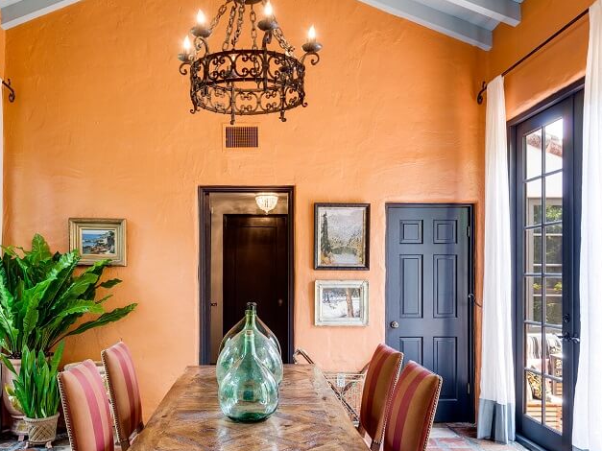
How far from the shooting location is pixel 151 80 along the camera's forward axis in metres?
4.92

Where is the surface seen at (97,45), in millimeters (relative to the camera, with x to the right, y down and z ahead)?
(-1786, -1561, 4884)

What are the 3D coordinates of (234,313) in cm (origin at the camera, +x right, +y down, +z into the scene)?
(-89, 117, 734)

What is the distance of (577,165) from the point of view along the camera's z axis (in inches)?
158

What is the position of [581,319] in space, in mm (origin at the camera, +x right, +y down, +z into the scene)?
(1581, 549, 3413)

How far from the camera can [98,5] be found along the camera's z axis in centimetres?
492

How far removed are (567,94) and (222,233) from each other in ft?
14.7

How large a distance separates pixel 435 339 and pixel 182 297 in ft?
7.36

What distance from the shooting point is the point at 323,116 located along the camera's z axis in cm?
506

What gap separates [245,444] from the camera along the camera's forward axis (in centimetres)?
195

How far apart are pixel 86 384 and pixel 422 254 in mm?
3514

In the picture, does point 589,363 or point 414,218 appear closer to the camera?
point 589,363

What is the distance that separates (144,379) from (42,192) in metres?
1.85

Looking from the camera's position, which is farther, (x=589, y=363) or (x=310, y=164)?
(x=310, y=164)

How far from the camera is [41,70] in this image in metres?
4.79

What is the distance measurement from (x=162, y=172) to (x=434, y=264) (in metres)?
2.51

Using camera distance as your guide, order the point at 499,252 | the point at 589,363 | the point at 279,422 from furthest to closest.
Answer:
the point at 499,252 > the point at 589,363 > the point at 279,422

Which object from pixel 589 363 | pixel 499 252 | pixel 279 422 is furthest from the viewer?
pixel 499 252

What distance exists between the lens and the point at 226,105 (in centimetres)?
474

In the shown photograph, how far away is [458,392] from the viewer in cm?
505

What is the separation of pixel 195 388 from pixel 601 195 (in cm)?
246

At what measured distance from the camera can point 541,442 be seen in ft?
14.0

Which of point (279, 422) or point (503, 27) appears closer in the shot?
point (279, 422)
